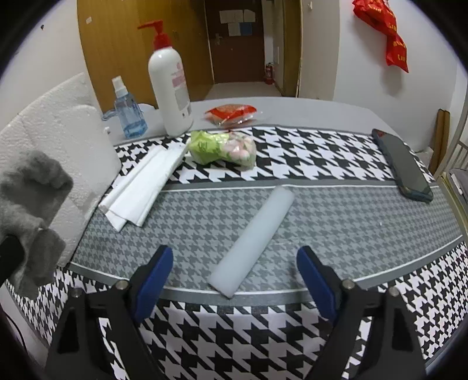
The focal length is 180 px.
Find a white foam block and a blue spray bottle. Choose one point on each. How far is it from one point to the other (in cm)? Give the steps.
White foam block: pixel (233, 268), depth ~ 12.1 cm
Blue spray bottle: pixel (130, 115), depth ~ 26.6 cm
Difference in the image plane ~ 28.0 cm
Depth difference = 26.6 - 12.1 = 14.5 cm
Straight-line distance = sqrt(difference in the image plane**2 + depth difference**2) = sqrt(28.0**2 + 14.5**2) = 31.5 cm
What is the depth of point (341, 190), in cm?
17.1
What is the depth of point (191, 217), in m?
0.165
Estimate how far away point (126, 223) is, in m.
0.166
